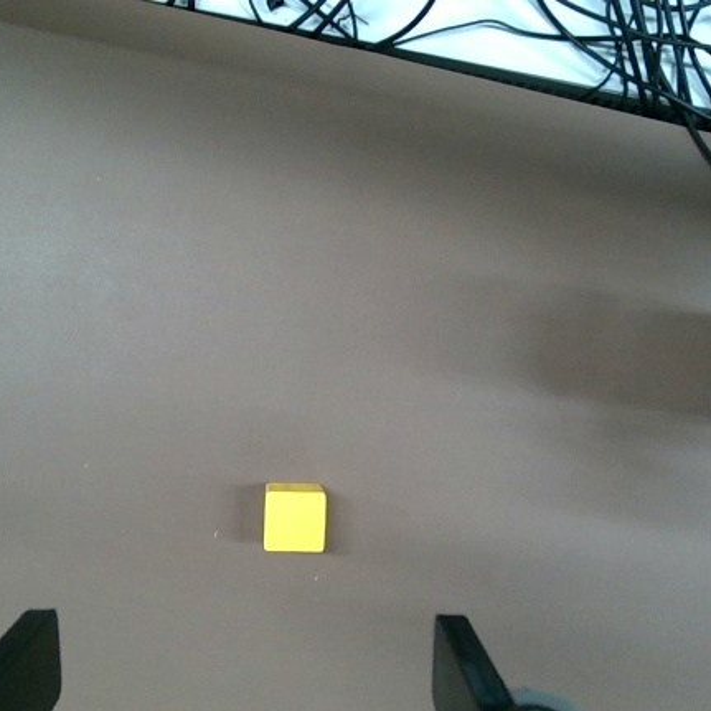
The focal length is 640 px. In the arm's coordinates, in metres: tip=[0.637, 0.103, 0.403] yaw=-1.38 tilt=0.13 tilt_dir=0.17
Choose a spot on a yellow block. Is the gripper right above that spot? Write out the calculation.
Yellow block: at (296, 507)
Going straight down, the gripper lands at: (277, 471)
Error right in the image ≈ 0.016 m
Error up in the image ≈ -0.024 m
Image right, in the arm's axes = (cos(yaw), sin(yaw)) = (cos(-1.38), sin(-1.38)) = (0.190, -0.982)
Image up, in the arm's axes = (-sin(yaw), cos(yaw)) = (0.982, 0.190)
Move = error right × image right + error up × image up = 0.016 × (0.190, -0.982) + (-0.024) × (0.982, 0.190) = (-0.021, -0.020) m
Target = tip + move = (0.637, 0.103) + (-0.021, -0.020) = (0.616, 0.083) m
Distance to move = √((-0.021)² + (-0.020)²) = 0.029 m
Lined up (within 0.02 m)? 0.029 ≥ 0.02, so no
